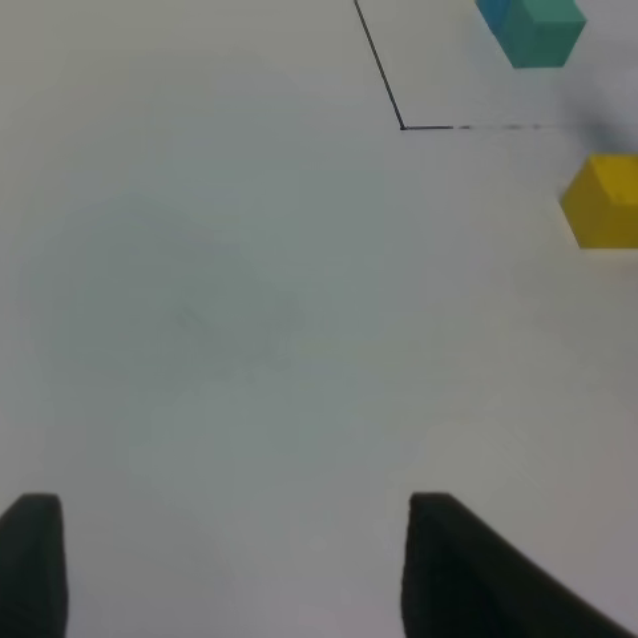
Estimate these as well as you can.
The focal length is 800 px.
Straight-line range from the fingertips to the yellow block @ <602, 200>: 42.2 cm.
